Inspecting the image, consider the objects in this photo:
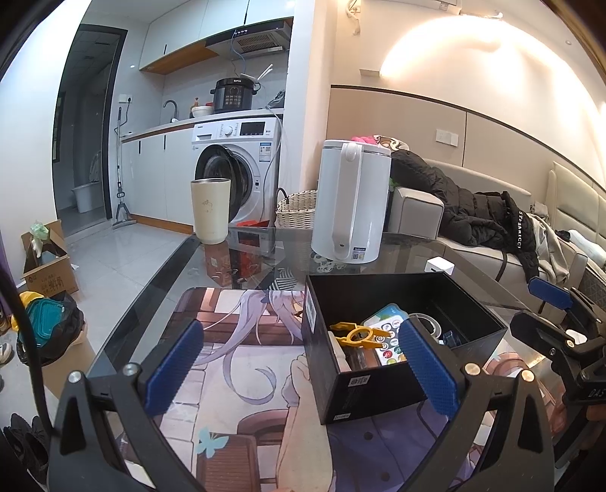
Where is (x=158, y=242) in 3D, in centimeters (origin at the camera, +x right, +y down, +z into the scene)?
(-110.9, -7.6, 154.7)

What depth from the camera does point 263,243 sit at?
1.588ft

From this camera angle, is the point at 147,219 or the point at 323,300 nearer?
the point at 323,300

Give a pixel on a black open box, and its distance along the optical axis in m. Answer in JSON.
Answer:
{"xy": [363, 394], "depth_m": 0.129}

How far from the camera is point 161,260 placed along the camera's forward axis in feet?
4.310

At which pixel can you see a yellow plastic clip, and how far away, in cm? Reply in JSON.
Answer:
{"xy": [360, 335], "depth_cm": 21.9}

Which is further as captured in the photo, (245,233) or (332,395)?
(245,233)

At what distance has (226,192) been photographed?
1.426ft

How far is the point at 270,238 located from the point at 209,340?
12.62 inches

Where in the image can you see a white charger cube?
(439, 266)

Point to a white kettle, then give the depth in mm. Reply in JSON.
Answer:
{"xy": [352, 201], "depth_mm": 337}

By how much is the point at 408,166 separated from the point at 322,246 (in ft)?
2.782

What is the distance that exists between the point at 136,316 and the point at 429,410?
1.114ft

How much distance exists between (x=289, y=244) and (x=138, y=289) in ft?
3.312

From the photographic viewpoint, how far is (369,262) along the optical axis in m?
0.443

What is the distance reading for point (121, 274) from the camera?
1.072 metres

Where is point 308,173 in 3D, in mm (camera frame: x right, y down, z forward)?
(37, -461, 1310)

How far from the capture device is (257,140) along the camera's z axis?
114.3 cm

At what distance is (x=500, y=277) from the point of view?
2.613 ft

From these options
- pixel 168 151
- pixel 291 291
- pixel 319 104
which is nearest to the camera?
pixel 291 291

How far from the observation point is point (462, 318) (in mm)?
204

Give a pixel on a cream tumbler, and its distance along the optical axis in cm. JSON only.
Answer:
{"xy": [210, 210], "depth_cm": 42.6}
